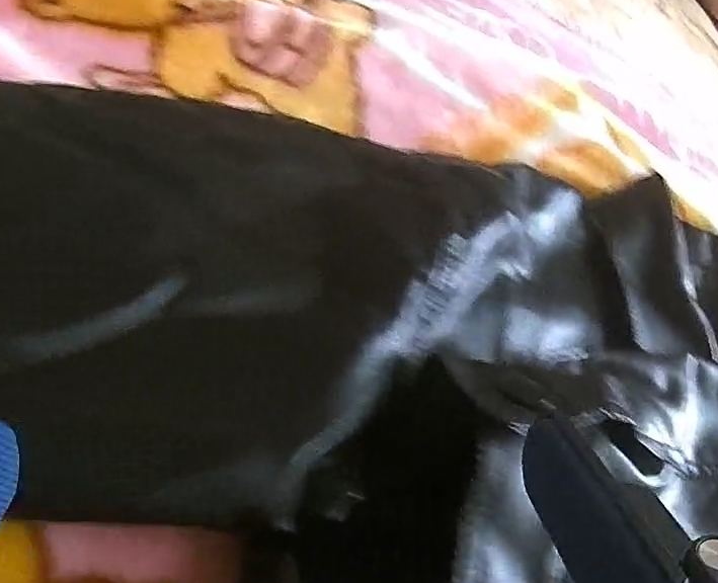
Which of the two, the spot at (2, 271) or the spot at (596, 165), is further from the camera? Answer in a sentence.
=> Measured from the camera, the farther of the spot at (2, 271) and the spot at (596, 165) is the spot at (596, 165).
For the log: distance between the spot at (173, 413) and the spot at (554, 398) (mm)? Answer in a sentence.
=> The distance of the spot at (173, 413) from the spot at (554, 398) is about 121 millimetres.
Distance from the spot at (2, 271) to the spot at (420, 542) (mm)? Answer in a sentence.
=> The distance separating the spot at (420, 542) and the spot at (2, 271) is roughly 140 millimetres.
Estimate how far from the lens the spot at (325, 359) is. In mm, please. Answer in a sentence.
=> From where the picture was taken, the spot at (325, 359) is about 182 millimetres away.
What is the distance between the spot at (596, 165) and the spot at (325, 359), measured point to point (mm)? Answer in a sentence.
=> From the spot at (596, 165) to the spot at (325, 359) it is 291 millimetres.
